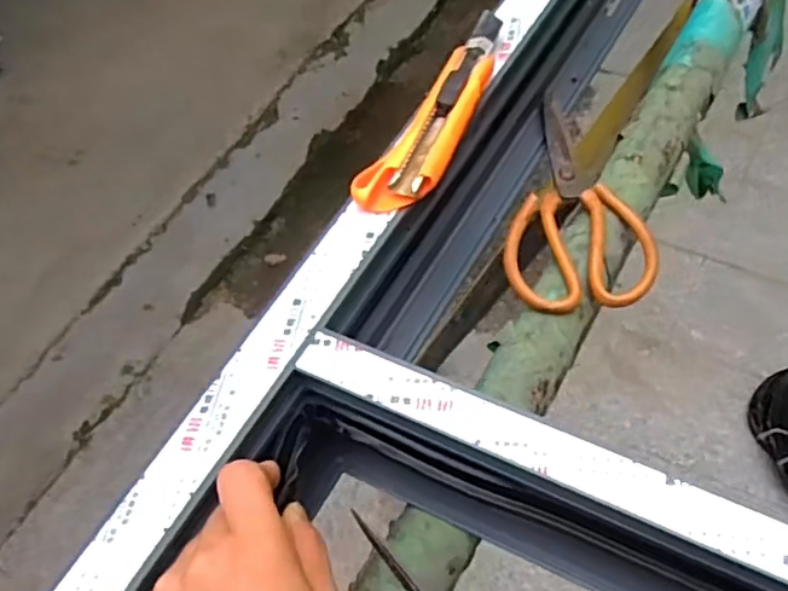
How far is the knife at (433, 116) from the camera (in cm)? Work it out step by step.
Opposite edges: (502, 25), (359, 208)
Physical size across the line of sight ≈ 14.9 cm
Size in pixels = √((502 - 359)² + (208 - 25)²) = 232 px
Focal length ≈ 700 px
Depth = focal length · physical size / size in pixels = 700 · 14.9 / 232 = 45.0 cm
